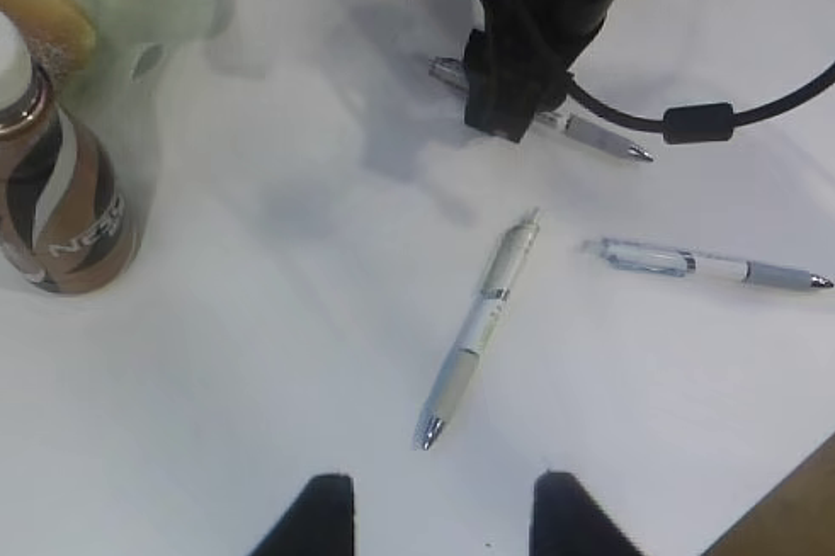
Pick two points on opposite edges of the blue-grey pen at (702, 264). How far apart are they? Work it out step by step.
True size ≈ 13.9 cm
Edges: (593, 250), (831, 281)
Size in pixels = sqrt((831 - 593)^2 + (281 - 250)^2) = 240 px
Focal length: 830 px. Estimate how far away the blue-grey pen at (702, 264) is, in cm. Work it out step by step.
Distance = focal length * true size / size in pixels = 830 * 13.9 / 240 = 48.1 cm
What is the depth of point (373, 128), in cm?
46.6
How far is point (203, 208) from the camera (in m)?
0.434
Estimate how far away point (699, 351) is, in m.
0.461
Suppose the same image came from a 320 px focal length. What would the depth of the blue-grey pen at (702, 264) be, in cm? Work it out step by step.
Distance = focal length * true size / size in pixels = 320 * 13.9 / 240 = 18.5 cm
